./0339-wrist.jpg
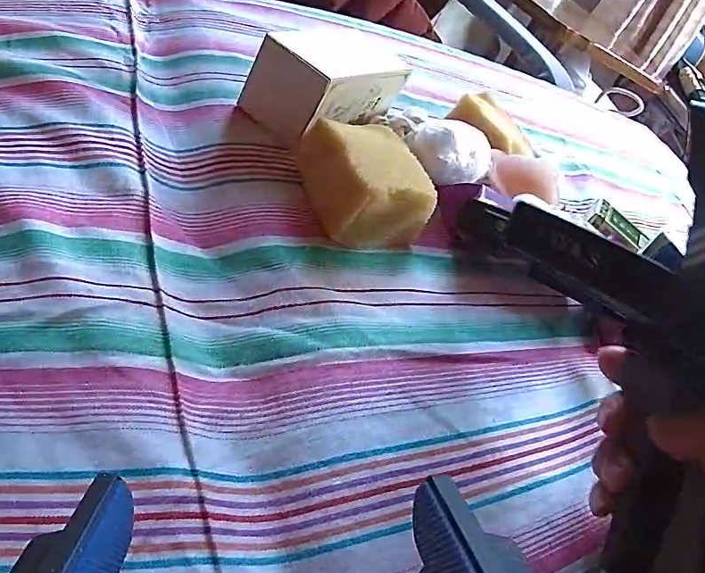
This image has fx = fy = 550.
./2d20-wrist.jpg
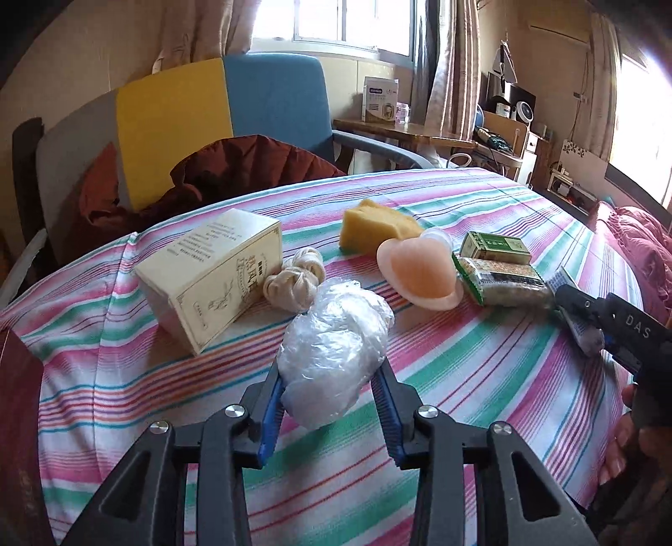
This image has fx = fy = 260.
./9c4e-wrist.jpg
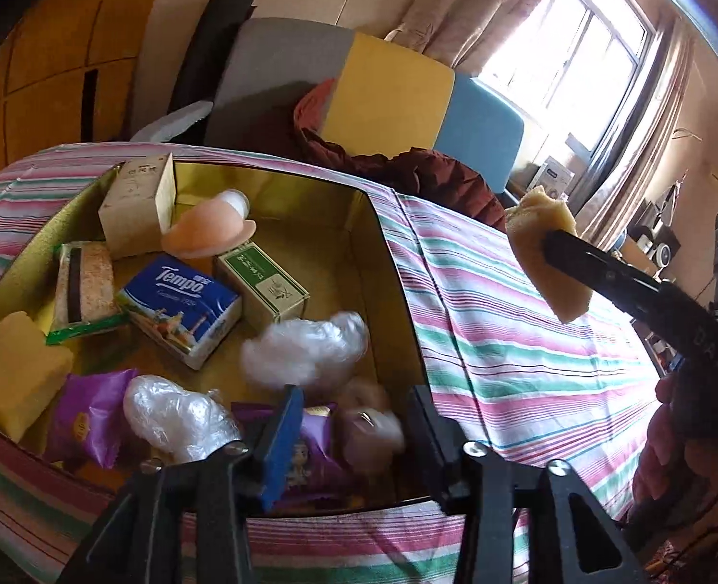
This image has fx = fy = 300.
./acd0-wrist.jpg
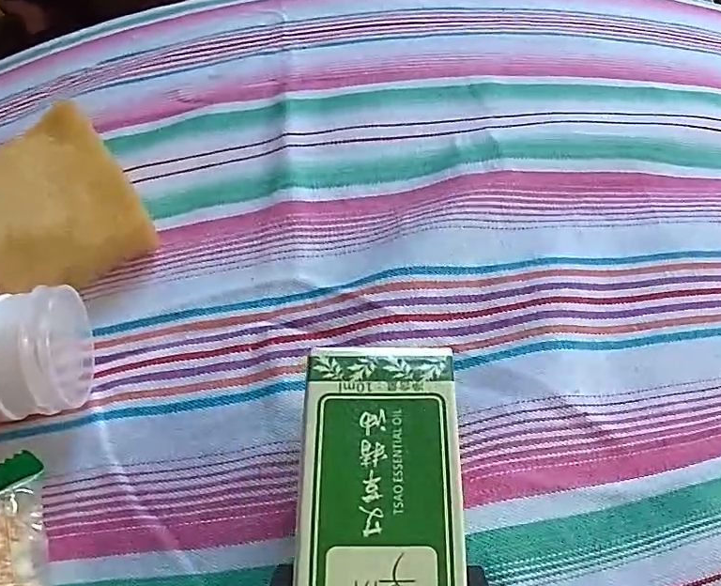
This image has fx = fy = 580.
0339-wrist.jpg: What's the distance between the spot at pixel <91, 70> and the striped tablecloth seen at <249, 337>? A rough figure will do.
20 cm.
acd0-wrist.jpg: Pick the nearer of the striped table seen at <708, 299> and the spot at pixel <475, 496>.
The spot at pixel <475, 496>.
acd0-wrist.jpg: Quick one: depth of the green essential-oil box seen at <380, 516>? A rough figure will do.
10 cm.
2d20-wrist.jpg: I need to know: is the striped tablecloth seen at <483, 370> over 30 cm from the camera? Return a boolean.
False
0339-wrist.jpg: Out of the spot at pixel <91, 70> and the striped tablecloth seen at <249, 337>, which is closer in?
The striped tablecloth seen at <249, 337>.
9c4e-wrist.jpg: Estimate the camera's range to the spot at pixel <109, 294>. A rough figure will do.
14 cm.
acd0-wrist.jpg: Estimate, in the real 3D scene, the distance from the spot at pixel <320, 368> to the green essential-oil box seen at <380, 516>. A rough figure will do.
3 cm.
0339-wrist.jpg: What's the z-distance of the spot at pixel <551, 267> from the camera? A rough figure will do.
20 cm.
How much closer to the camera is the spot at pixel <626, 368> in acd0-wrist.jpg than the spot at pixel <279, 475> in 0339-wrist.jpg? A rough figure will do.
3 cm.
